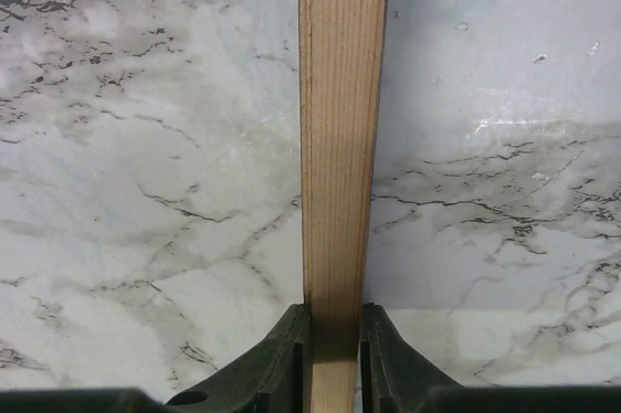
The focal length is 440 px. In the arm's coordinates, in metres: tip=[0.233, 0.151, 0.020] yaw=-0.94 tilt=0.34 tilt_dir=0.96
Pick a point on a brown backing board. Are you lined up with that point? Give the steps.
Brown backing board: at (339, 21)
Going straight down, the gripper lands at: (338, 315)
Gap right in the picture ~ 0.004 m
Gap up in the picture ~ 0.090 m
Picture right, in the arm's axes = (cos(yaw), sin(yaw)) = (cos(-0.94), sin(-0.94)) = (0.590, -0.808)
Picture up, in the arm's axes = (-sin(yaw), cos(yaw)) = (0.808, 0.590)
Move = gap right * picture right + gap up * picture up = 0.004 * (0.590, -0.808) + 0.090 * (0.808, 0.590) = (0.075, 0.050) m
Target = tip + move = (0.233, 0.151) + (0.075, 0.050) = (0.308, 0.201) m
Distance to move = sqrt(0.075**2 + 0.050**2) = 0.090 m
Lined up (within 0.02 m)? 0.090 >= 0.02, so no
